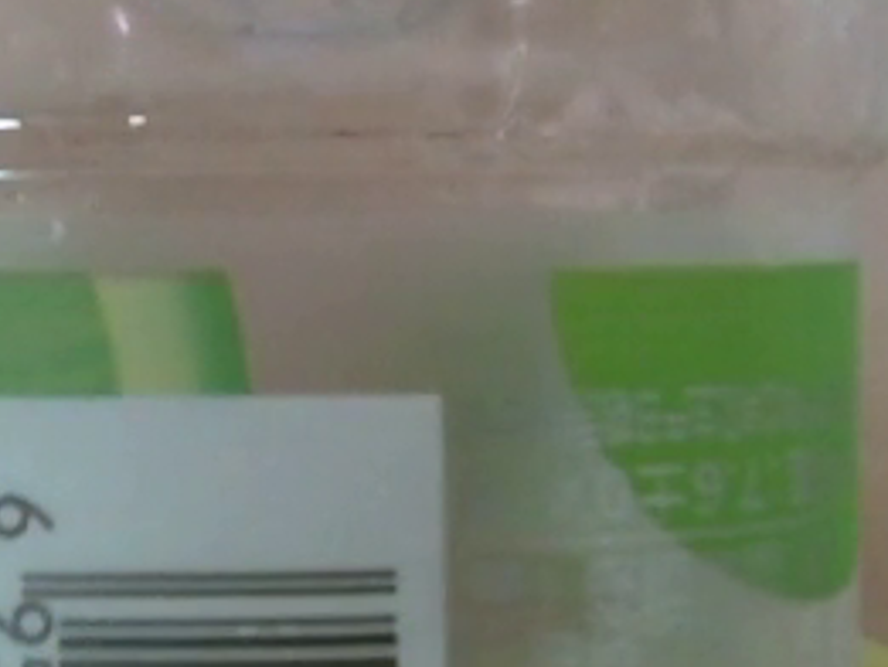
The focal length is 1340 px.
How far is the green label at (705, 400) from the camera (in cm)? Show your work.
Physical size ≈ 1.2 cm
Opposite edges: (705, 270), (705, 552)
Apparent size = 552 - 270 = 282 px
Depth = focal length · physical size / apparent size = 1340 · 1.2 / 282 = 5.7 cm
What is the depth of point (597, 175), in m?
0.063
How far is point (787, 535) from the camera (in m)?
0.060
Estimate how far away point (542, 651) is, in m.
0.056
